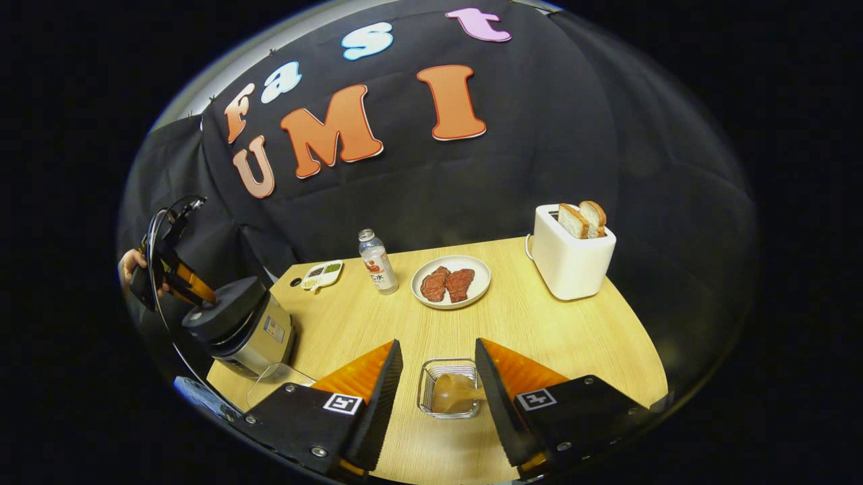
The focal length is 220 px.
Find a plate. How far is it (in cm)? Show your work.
Location: (456, 263)
Edges: (411, 282), (489, 282)
Size in the image = 489 − 411 = 78 px
Physical size ≈ 20.0 cm
Distance from the camera = focal length × physical size ÷ size in the image = 220 × 20.0 ÷ 78 = 56.4 cm
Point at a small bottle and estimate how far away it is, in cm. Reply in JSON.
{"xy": [373, 253], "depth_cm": 50.2}
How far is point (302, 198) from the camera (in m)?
0.70
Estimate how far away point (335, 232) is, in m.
0.78
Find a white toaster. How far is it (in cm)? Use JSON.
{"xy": [570, 258], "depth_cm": 33.6}
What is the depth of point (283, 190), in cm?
68.2
